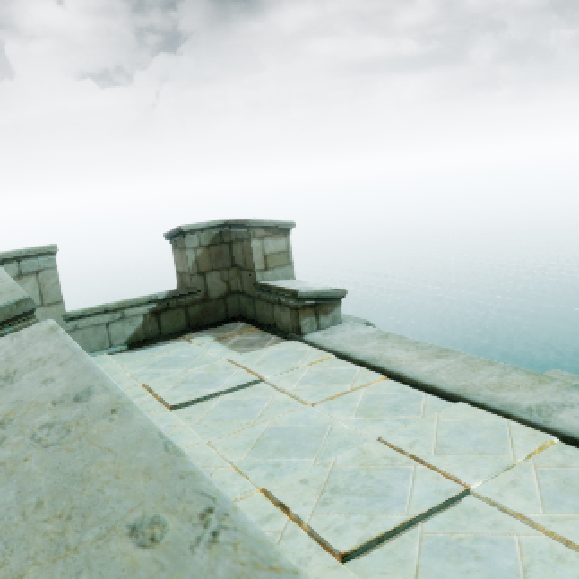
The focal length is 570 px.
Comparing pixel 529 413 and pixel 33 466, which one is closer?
pixel 33 466

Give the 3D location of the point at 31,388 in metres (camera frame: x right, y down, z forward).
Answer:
(-0.73, 0.29, 1.71)

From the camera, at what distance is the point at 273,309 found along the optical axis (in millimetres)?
7074

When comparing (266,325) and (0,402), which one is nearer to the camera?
(0,402)

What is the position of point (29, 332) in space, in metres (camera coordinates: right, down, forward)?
(-1.03, 0.17, 2.37)

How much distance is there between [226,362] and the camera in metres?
6.10

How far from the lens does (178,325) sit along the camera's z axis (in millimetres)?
7548

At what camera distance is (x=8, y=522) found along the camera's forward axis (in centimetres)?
106

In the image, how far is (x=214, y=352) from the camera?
6679mm

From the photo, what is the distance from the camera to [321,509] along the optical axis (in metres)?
3.26

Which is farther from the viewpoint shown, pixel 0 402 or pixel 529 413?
pixel 529 413

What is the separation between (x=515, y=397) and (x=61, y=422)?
3683 millimetres

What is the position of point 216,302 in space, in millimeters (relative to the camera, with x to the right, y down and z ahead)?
(-958, 181, 7775)

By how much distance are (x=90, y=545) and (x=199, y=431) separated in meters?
3.79

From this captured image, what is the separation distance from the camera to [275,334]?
23.0 feet

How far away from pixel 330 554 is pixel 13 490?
2.13 metres

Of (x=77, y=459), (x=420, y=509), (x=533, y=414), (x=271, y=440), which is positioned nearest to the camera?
(x=77, y=459)

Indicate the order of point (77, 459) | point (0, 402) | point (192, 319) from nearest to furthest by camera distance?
point (77, 459), point (0, 402), point (192, 319)

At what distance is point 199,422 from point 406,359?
77.9 inches

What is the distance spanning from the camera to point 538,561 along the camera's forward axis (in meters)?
2.66

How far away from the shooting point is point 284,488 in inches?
139

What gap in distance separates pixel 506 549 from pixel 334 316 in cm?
419

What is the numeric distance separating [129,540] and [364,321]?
6.19m
